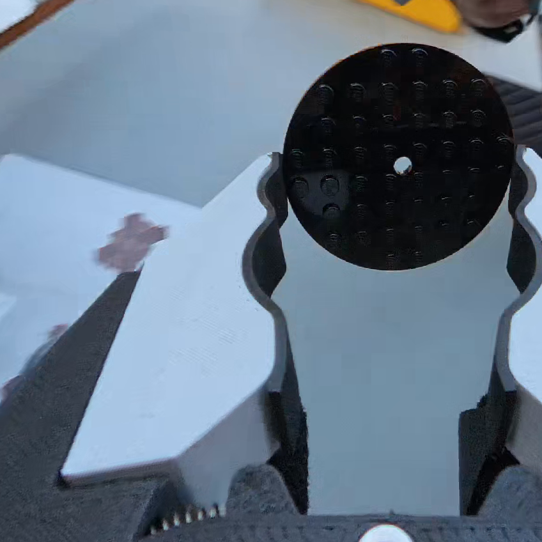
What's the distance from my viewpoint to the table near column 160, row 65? I'd say 511 mm.
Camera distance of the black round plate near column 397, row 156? It's 132 mm away.
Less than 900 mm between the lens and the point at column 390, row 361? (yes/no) Yes.
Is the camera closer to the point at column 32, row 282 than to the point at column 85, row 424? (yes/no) No.
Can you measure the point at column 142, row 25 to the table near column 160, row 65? The distance is about 70 mm.
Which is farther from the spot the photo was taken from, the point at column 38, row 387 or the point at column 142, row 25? The point at column 142, row 25 is deeper.
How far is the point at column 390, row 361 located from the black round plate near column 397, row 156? Around 250 mm.
